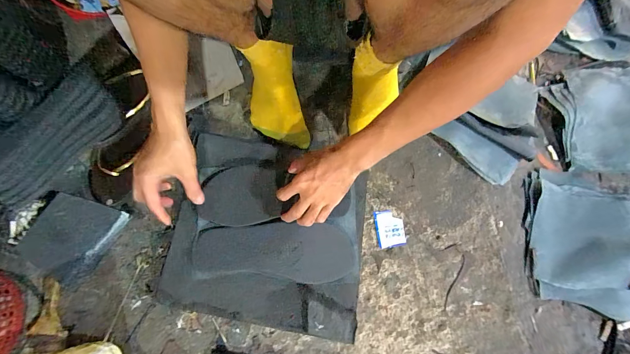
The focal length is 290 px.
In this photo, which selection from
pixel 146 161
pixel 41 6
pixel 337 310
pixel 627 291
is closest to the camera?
pixel 146 161

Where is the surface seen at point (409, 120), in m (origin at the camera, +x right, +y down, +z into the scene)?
(0.116, -0.069, 0.360)

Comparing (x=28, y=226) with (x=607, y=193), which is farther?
(x=607, y=193)

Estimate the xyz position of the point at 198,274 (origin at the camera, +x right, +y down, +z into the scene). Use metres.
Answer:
(-0.193, 0.162, 0.489)

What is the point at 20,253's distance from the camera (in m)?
0.499

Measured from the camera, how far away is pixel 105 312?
498 mm

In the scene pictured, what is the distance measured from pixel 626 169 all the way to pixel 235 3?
2.567 feet

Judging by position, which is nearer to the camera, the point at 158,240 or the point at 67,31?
the point at 158,240

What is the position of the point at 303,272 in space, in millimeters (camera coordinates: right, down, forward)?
(-18, 159, 488)

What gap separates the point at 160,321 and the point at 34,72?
507 millimetres

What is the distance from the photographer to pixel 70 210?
50.3 centimetres

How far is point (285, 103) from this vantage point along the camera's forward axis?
20.32 inches

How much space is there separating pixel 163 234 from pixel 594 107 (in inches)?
35.14

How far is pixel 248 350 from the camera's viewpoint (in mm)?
494

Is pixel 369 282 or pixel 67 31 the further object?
pixel 67 31

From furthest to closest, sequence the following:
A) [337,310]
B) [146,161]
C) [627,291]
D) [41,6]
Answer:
[41,6]
[627,291]
[337,310]
[146,161]

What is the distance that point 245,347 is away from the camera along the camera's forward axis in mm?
495

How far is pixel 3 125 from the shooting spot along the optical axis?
0.491 metres

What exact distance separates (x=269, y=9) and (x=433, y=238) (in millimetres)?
445

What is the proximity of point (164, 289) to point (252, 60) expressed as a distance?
0.411 metres

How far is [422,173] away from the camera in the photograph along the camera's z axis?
0.546 m

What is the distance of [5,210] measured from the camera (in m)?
0.510

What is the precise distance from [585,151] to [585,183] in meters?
0.067
